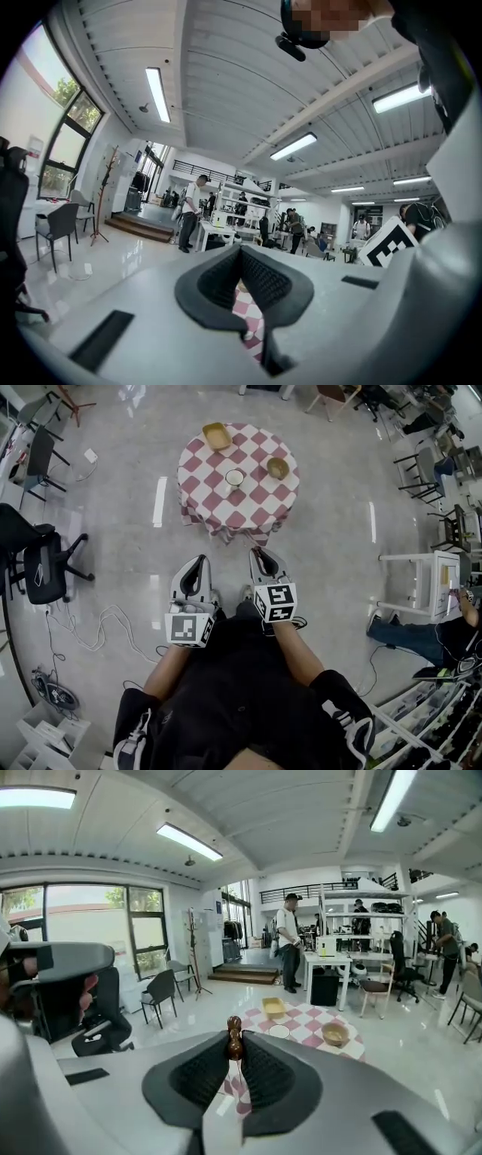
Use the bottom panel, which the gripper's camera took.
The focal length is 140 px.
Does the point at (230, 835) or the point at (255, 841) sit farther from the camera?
The point at (255, 841).
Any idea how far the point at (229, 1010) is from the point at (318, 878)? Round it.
Approximately 23 ft.
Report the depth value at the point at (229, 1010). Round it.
Approximately 7 ft.
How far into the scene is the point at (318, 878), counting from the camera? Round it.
Approximately 18 ft.
